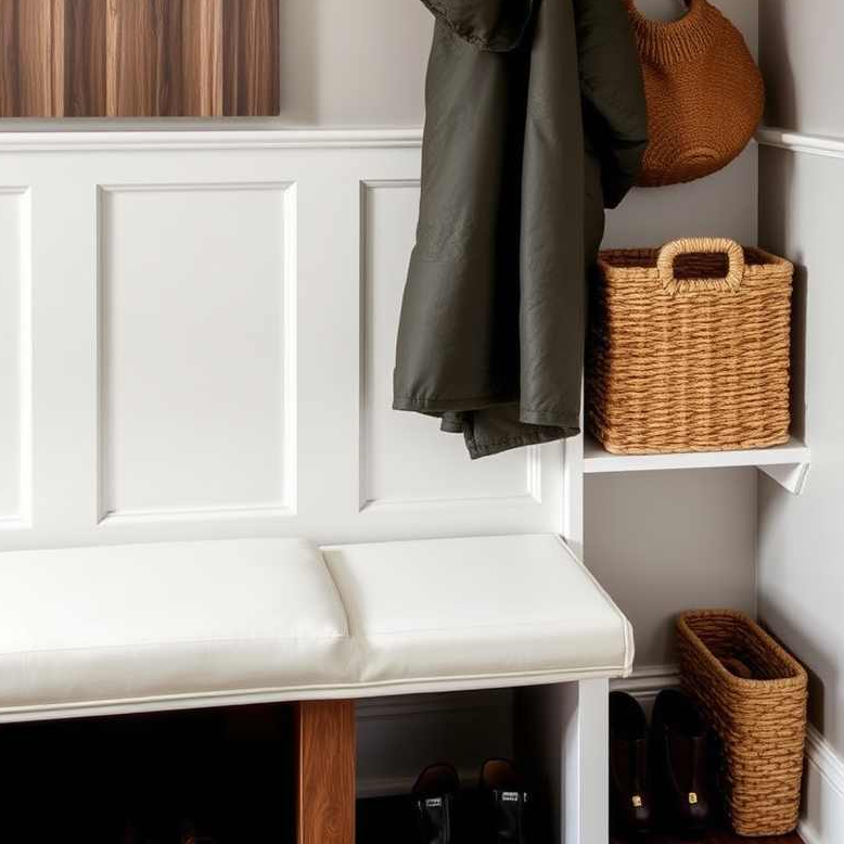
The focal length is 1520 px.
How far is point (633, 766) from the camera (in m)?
2.506
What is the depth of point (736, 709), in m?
2.492
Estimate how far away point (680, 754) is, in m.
2.510
